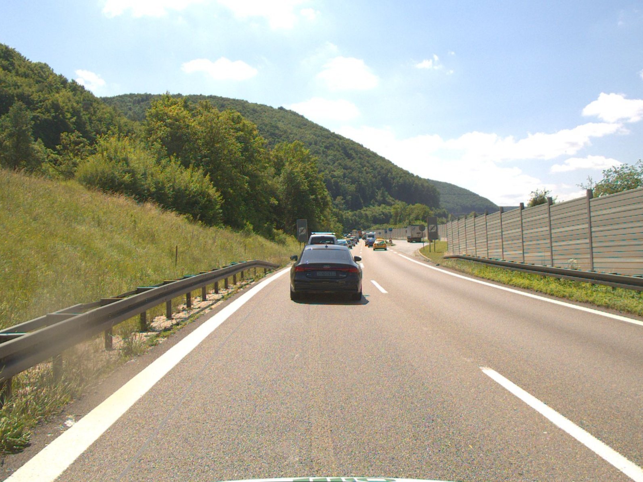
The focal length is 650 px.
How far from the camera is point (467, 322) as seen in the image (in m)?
12.7

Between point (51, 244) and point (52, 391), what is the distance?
1350 cm

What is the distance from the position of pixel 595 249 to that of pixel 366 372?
17.1m

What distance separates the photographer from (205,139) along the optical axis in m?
67.7

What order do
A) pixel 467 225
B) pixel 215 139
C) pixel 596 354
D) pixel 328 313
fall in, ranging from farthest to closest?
1. pixel 215 139
2. pixel 467 225
3. pixel 328 313
4. pixel 596 354

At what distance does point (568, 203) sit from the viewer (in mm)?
24559

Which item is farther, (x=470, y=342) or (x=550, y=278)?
(x=550, y=278)

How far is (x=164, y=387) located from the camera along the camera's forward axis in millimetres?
6803

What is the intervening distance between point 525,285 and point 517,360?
45.3ft

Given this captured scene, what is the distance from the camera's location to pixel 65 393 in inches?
231

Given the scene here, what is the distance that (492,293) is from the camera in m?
19.9

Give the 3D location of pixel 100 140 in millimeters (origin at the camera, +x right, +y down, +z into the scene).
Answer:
(-17889, -7734, 52068)

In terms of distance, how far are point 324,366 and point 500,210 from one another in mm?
28366

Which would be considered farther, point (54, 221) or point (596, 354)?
point (54, 221)

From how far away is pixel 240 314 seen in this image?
1355 centimetres

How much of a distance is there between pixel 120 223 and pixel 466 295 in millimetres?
14329

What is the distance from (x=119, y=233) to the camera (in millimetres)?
25715

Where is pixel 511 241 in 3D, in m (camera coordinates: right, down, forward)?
(9.53, 0.02, 32.80)

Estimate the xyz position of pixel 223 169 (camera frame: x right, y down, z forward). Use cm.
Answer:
(-974, -677, 6443)

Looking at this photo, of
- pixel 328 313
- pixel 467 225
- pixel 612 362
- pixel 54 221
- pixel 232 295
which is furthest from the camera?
pixel 467 225

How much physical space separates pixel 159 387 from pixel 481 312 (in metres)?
9.25

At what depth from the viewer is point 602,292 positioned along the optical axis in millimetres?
16580

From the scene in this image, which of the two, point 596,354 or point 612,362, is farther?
point 596,354
